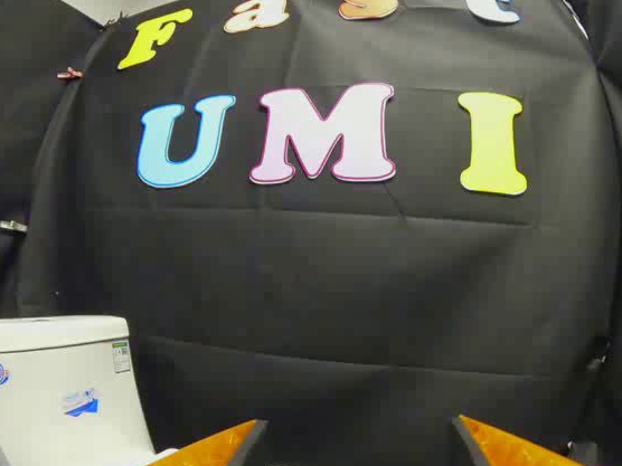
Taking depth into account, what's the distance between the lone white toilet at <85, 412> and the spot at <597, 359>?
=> 1116 millimeters
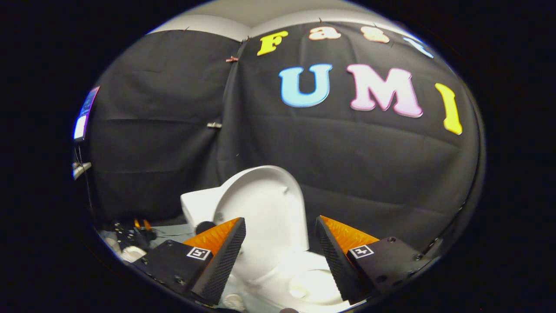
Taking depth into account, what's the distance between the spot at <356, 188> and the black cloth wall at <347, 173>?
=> 96 millimeters
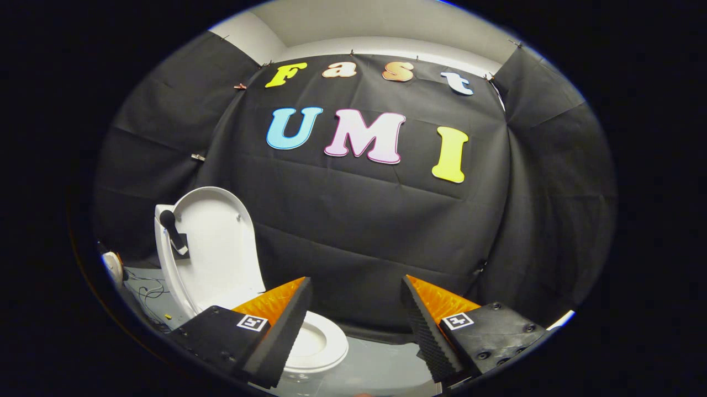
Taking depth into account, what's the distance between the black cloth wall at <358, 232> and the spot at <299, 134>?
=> 668 millimeters
